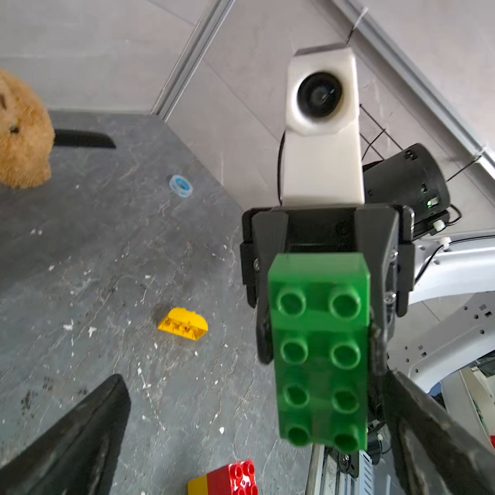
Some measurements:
Sideways, where's the long green brick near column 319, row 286 compared to the fingertips? (in mm)
It comes to 19 mm right.
Hand frame: the long green brick's up/down offset from the tool axis? (in mm)
Just 37 mm up.
Along the approach direction, how far is the long green brick past the fingertips? (in mm)
Approximately 8 mm.
